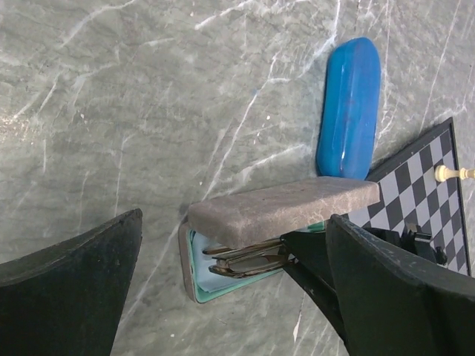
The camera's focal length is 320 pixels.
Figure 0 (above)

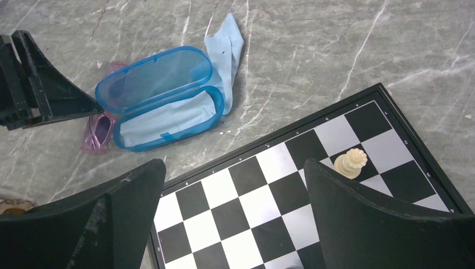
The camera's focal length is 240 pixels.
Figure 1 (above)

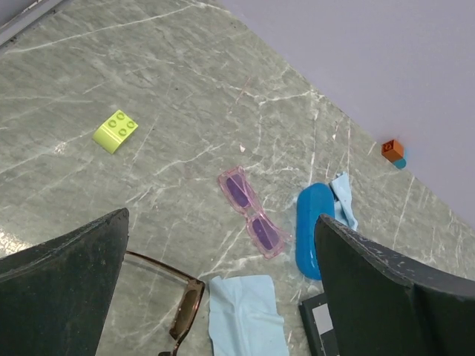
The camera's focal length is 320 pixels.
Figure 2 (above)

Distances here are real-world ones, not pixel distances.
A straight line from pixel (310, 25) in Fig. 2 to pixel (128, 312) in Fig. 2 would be 0.582m long.
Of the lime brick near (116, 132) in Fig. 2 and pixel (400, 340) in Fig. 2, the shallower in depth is pixel (400, 340) in Fig. 2.
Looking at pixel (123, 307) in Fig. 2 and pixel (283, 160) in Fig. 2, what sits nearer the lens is pixel (123, 307) in Fig. 2.
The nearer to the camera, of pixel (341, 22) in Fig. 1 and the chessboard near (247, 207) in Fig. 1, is the chessboard near (247, 207) in Fig. 1.
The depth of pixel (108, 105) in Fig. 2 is 0.424m.
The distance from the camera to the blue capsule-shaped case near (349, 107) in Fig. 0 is 0.327m.
